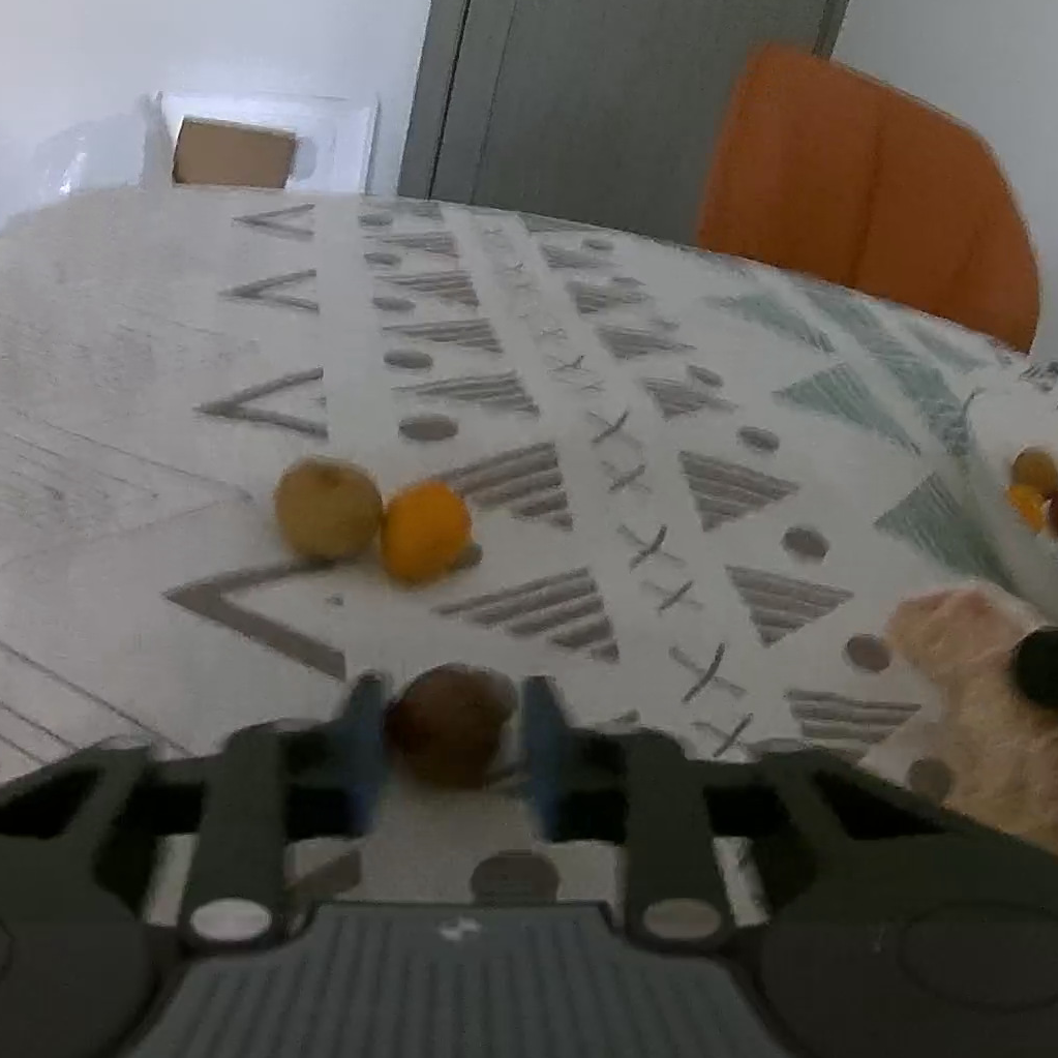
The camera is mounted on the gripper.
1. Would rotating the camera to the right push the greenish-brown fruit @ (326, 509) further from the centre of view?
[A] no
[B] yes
[B]
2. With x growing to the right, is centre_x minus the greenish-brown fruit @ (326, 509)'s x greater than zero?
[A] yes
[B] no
[A]
